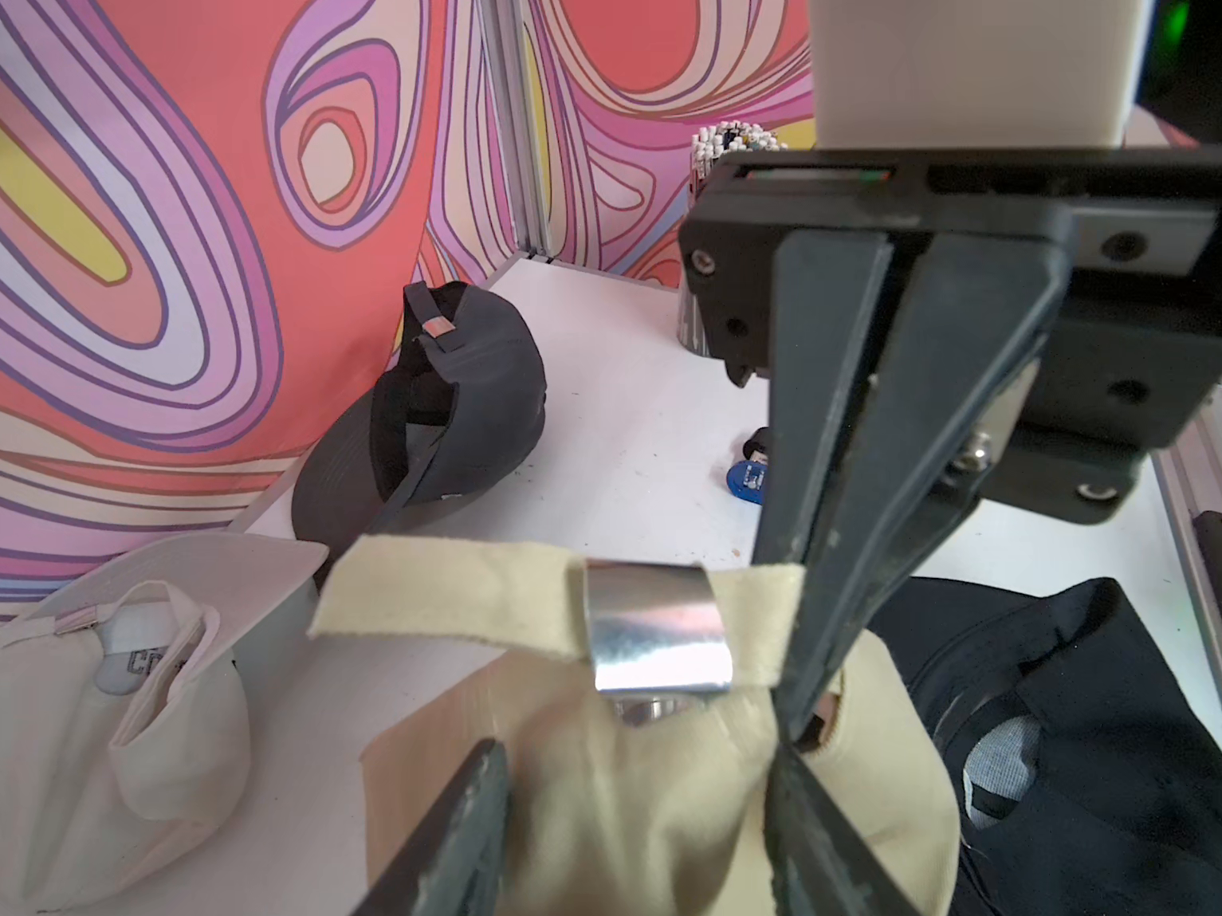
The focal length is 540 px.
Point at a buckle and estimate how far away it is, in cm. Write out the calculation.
Pixel: (655, 634)
Edge pixels: (587, 649), (719, 613)
Size in the image = √((719 - 587)² + (649 - 613)²) = 137 px
Actual size ≈ 2.1 cm
Depth = focal length × actual size / size in the image = 540 × 2.1 / 137 = 8.3 cm
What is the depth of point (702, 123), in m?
0.594
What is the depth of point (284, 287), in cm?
46.4
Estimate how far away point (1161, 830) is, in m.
0.282
